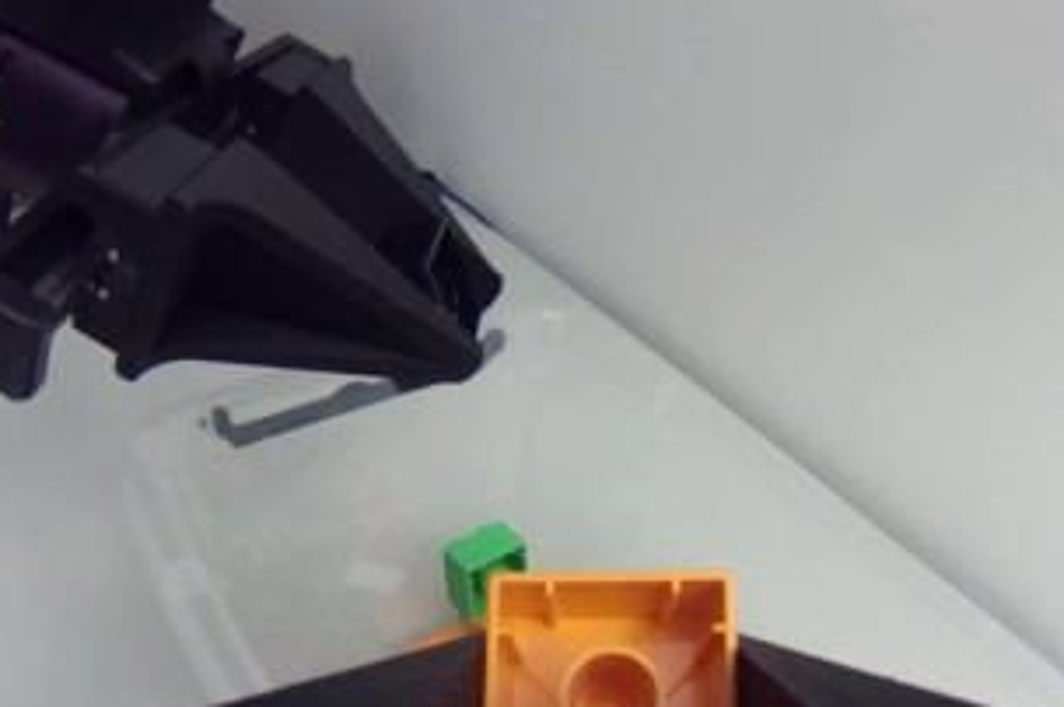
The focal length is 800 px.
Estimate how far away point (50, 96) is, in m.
0.127
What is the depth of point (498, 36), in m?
0.719
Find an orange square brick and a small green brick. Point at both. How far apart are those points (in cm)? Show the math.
Orange square brick: pixel (610, 645), depth ≈ 9.6 cm
Small green brick: pixel (488, 551), depth ≈ 33.1 cm
Gap across the image ≈ 5.9 cm
Depth gap = 33.1 − 9.6 = 23.5 cm
Distance = √(gap across the image² + depth gap²) = √(5.9² + 23.5²) = 24.2 cm
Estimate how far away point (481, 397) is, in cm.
31.9
